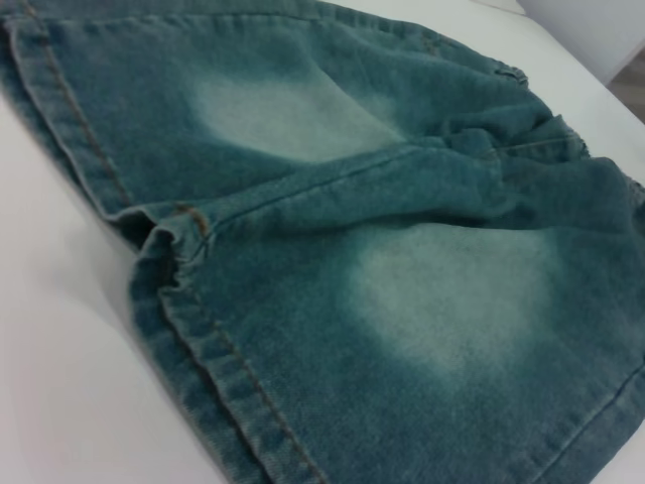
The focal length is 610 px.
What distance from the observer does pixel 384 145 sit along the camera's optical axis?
15.75 inches

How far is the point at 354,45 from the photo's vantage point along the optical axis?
1.514ft

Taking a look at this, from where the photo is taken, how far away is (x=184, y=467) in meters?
0.196

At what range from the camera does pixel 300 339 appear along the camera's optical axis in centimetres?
24.8

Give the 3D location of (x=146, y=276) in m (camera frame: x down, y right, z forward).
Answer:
(0.011, -0.061, 0.221)

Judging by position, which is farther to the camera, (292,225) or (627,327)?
(627,327)

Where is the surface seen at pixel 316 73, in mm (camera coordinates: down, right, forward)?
(-117, 0, 416)

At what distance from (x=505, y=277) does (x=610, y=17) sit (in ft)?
2.327

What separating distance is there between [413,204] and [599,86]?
2.087 ft

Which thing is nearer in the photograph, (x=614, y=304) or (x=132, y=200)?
(x=132, y=200)

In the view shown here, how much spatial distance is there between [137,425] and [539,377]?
208 mm

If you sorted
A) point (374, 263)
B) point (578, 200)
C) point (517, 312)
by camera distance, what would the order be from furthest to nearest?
1. point (578, 200)
2. point (517, 312)
3. point (374, 263)

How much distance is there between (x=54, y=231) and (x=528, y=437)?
22.0 cm

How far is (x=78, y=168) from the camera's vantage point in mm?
252

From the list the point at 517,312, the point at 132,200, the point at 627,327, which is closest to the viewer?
the point at 132,200

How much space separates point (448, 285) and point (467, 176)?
74 mm

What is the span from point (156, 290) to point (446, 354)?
0.462 ft

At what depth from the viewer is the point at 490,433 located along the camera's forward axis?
270 millimetres

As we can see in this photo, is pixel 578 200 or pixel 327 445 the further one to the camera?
pixel 578 200

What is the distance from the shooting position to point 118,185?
0.257 m

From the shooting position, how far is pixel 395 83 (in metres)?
0.456

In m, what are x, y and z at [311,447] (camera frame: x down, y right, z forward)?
(0.072, -0.002, 0.221)

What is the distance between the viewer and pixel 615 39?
89.3cm
